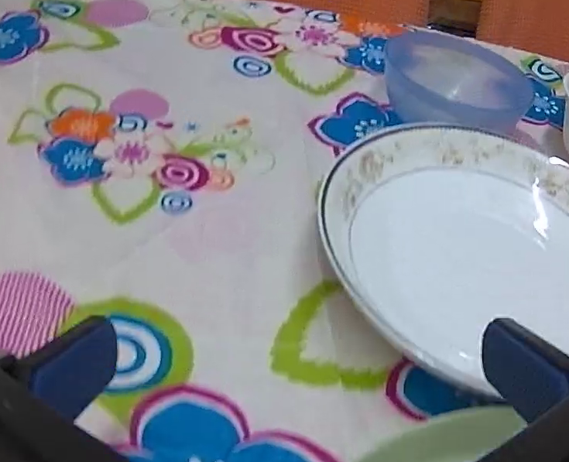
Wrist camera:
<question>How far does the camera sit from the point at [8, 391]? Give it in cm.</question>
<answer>8.6 centimeters</answer>
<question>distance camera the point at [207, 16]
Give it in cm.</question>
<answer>43.3 centimeters</answer>
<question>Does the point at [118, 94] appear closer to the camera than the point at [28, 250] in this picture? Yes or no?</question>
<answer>No</answer>
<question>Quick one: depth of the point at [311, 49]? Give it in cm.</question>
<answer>42.0 centimeters</answer>
